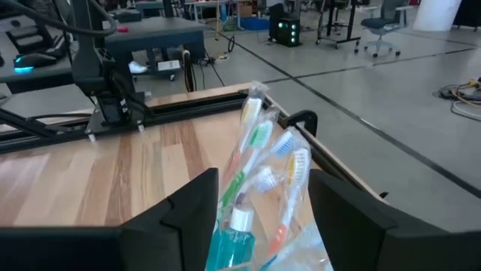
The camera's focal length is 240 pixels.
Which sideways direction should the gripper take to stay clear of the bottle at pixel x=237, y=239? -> right
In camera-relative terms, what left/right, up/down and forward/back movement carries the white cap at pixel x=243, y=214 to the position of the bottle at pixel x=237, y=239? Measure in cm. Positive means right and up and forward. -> -0.5, -2.4, -0.6
